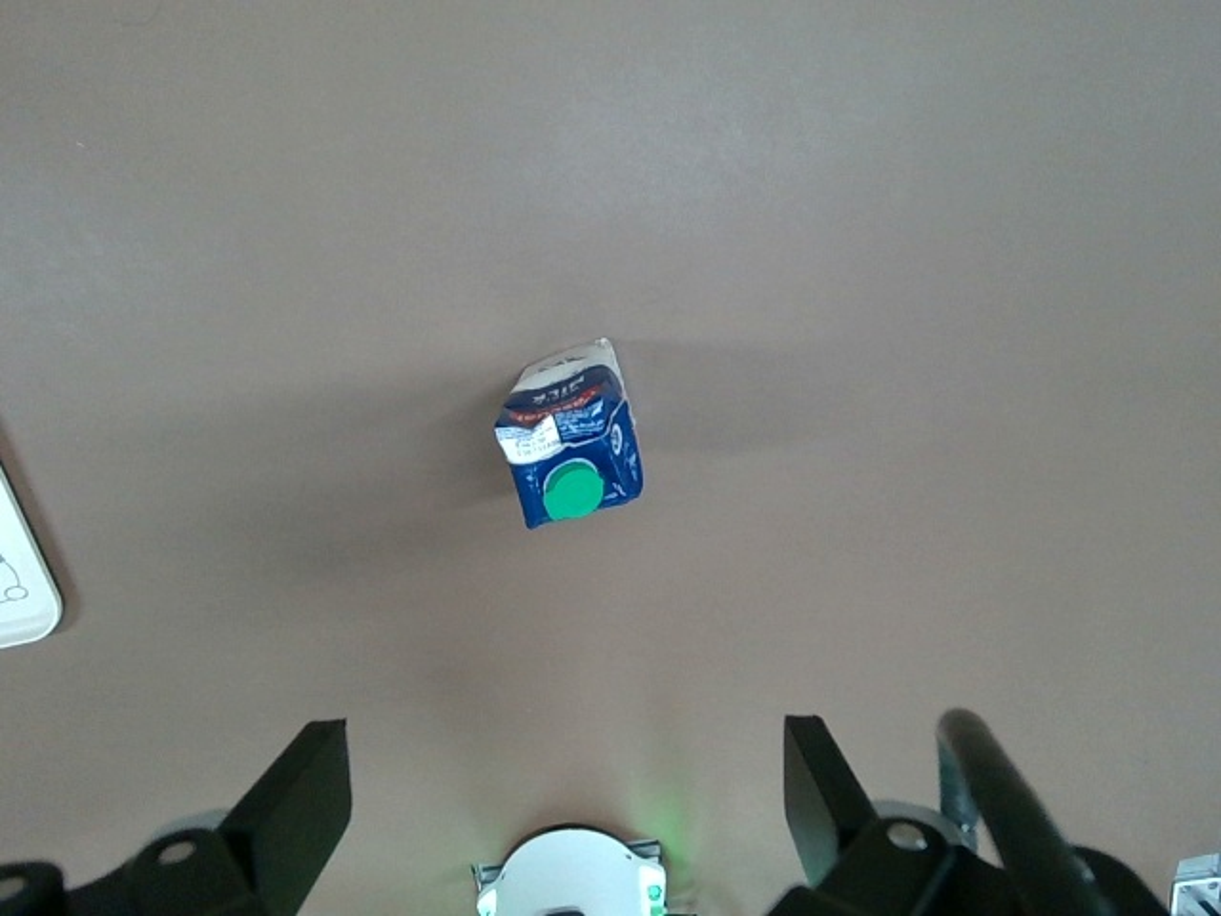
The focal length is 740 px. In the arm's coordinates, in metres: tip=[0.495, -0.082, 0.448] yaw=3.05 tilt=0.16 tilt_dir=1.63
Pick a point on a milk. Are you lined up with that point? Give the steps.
Milk: at (567, 458)
Spot straight below the gripper: (579, 447)
Gap right in the image: about -0.006 m
Gap up in the image: about -0.008 m
Image right, in the arm's axes = (cos(yaw), sin(yaw)) = (cos(3.05), sin(3.05)) = (-0.996, 0.091)
Image up, in the arm's axes = (-sin(yaw), cos(yaw)) = (-0.091, -0.996)
Move = gap right * image right + gap up * image up = -0.006 * (-0.996, 0.091) + (-0.008) * (-0.091, -0.996) = (0.007, 0.007) m
Goal = tip + move = (0.495, -0.082) + (0.007, 0.007) = (0.502, -0.075) m
Distance to move = sqrt(0.007^2 + 0.007^2) = 0.010 m
Lined up (within 0.02 m)? 0.010 < 0.02, so yes
